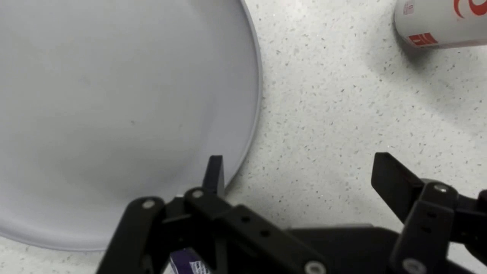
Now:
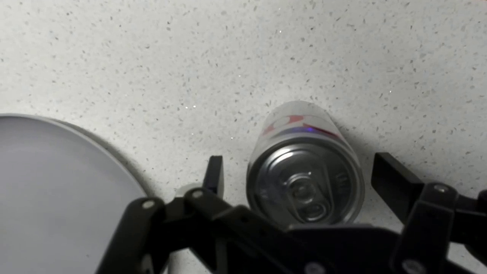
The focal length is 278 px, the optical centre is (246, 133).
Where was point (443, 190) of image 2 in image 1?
on the gripper
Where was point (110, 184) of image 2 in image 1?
[201, 26]
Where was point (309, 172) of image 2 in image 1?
out of view
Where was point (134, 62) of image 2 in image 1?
out of view
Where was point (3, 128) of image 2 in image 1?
out of view
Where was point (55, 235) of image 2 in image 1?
[90, 86]
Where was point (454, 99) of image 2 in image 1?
out of view
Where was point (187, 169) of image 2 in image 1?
[299, 29]
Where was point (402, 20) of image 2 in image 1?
out of view
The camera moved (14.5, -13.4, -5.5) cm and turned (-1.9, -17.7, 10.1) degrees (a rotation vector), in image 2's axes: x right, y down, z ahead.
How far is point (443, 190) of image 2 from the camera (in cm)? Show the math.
In image 1: it moves with the camera, so can't triangulate
Depth by eye ≈ 11.1 cm
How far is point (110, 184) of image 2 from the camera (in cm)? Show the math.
In image 1: (201, 26)
Lens distortion: small
Corrected for the turn = (201, 26) rotated by (1.9, 17.7, -10.1) degrees = (268, 19)
Shift in y = 19 - 184 = -165 px
Pixels from centre = 19 - 133 = -114 px
Depth = (focal length · move down - pixels from centre · move ahead) / shift = (278 · (-13.4) - (-114) · (-5.5)) / (-165) = (-3725.2 - 627) / (-165) = -4352.2 / (-165) = 26.4 cm
